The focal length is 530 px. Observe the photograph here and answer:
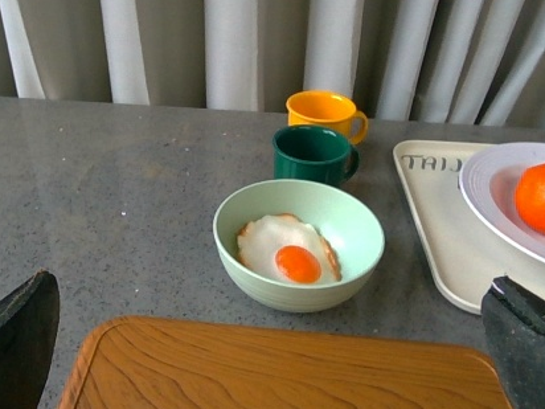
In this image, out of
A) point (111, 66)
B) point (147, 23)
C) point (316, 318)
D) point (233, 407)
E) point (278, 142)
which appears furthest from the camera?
point (111, 66)

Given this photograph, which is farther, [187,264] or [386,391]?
[187,264]

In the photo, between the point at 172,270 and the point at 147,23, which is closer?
the point at 172,270

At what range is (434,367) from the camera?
366 mm

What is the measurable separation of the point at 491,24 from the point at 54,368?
0.578 meters

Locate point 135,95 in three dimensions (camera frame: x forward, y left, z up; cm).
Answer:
(68.7, 18.3, 14.5)

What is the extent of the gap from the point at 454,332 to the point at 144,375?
22.8 centimetres

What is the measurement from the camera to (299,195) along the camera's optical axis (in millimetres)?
467

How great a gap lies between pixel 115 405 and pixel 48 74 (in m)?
0.498

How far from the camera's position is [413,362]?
0.368 meters

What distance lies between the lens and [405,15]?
0.623 meters

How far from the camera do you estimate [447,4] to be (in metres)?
0.625

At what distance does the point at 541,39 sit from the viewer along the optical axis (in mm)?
634

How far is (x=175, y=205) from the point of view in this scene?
1.689ft

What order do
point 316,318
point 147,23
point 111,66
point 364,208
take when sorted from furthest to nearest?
point 111,66 → point 147,23 → point 364,208 → point 316,318

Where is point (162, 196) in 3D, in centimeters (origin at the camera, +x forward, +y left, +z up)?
(52.6, 11.2, 0.8)

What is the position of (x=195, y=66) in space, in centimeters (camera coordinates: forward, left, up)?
(70.3, 10.5, 18.7)

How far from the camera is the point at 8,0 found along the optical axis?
23.21 inches

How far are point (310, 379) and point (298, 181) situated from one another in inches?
6.95

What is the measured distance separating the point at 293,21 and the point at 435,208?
0.955 feet

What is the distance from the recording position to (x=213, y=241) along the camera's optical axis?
0.473 metres

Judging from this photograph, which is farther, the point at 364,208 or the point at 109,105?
the point at 109,105

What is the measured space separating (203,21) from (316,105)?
0.617ft
